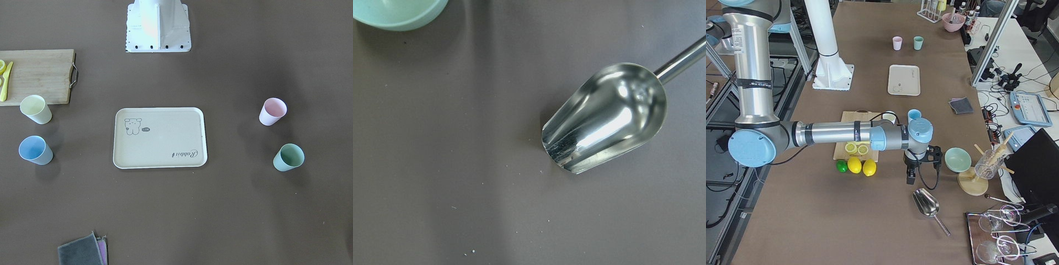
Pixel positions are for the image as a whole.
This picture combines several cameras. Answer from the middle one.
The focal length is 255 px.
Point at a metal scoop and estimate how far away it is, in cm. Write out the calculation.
Pixel: (607, 118)
Endpoints: (611, 65), (648, 140)
Apparent size = sqrt((648 - 611)**2 + (140 - 65)**2) = 84 px
Physical size ~ 9.6 cm
Depth = focal length * physical size / apparent size = 255 * 9.6 / 84 = 29.1 cm
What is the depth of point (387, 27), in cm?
26.4
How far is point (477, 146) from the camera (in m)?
0.322
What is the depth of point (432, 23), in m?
0.320
